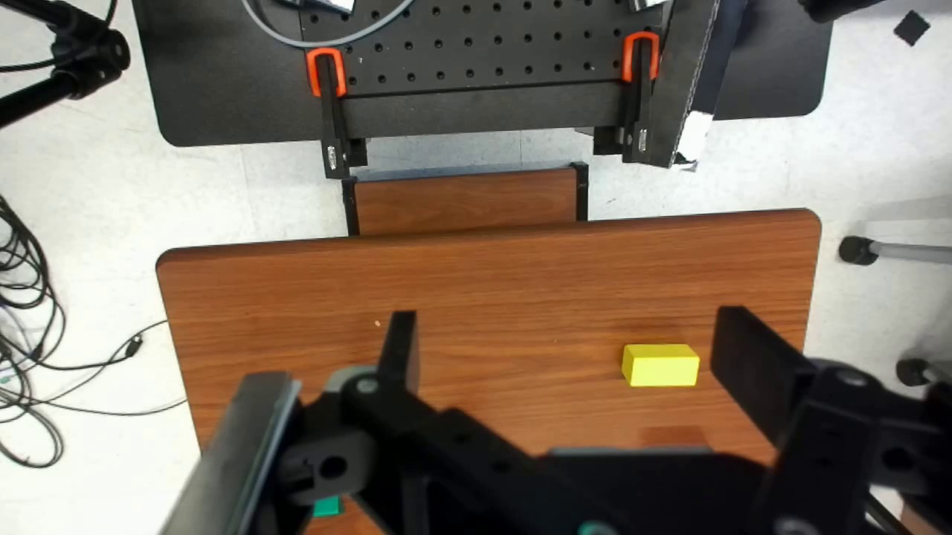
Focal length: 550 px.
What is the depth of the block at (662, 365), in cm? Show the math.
True size: about 6.8 cm
Opposite edges: (622, 365), (698, 365)
Apparent size = 698 - 622 = 76 px
Depth = focal length * true size / apparent size = 550 * 6.8 / 76 = 49.2 cm
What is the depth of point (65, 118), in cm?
118.2
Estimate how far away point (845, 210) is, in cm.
131.3
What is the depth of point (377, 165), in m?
1.231
